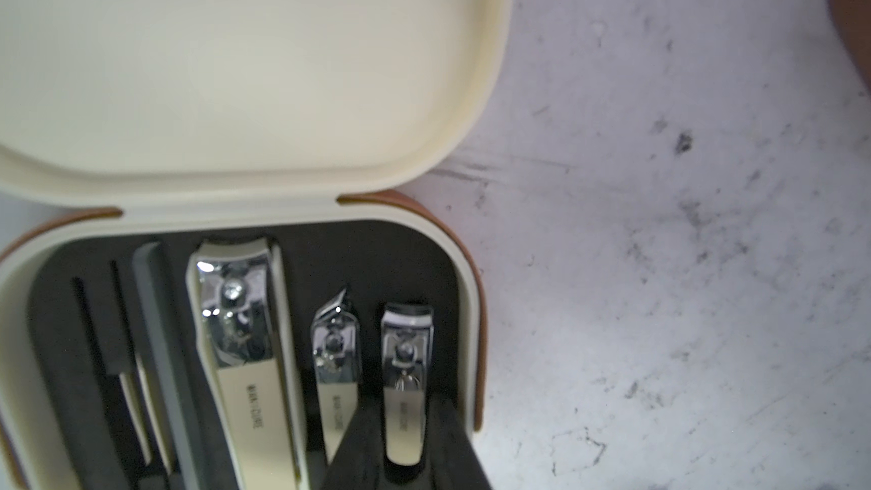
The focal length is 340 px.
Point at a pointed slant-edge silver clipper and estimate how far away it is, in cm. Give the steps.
Pixel: (334, 351)
Endpoints: (316, 375), (359, 373)
Apparent size = sqrt((359 - 316)^2 + (375 - 373)^2) = 43 px
Physical size: about 1.1 cm
Distance = focal length * physical size / apparent size = 340 * 1.1 / 43 = 8.7 cm
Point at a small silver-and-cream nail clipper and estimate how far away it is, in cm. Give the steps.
Pixel: (401, 372)
Endpoints: (407, 304), (407, 466)
Apparent size = 466 - 304 = 162 px
Physical size: about 4.2 cm
Distance = focal length * physical size / apparent size = 340 * 4.2 / 162 = 8.8 cm
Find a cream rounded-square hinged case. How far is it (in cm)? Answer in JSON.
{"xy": [217, 57], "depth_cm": 6.4}
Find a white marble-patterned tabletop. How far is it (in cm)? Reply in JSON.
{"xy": [683, 241], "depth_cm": 11.1}
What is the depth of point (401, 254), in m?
0.081
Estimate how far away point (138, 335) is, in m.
0.076
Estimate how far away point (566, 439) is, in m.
0.126
